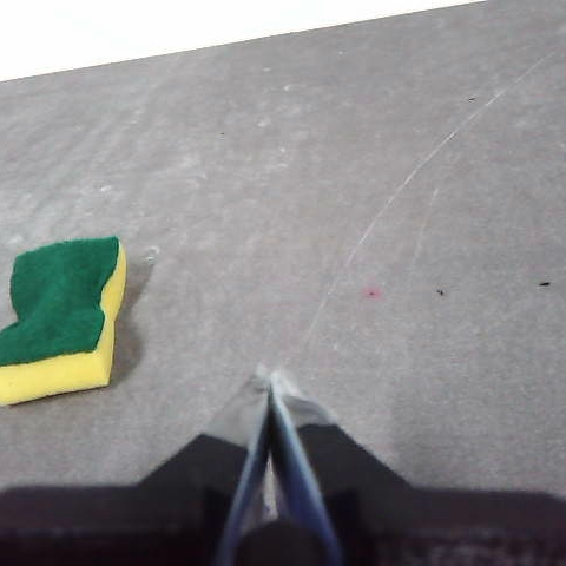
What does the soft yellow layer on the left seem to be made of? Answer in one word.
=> Foam
If the gripper moves 0.3 meters in the direction it points, is it still short of the sponge at (59, 316), or not?
=> no
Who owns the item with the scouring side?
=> Can't tell from the photo
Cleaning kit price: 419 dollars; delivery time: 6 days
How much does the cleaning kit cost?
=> 419 dollars
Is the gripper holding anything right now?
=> No, it's holding nothing
Quick one: lateral offset from the jaws to the sponge at (59, 316)?
=> 0.113 meters to the left
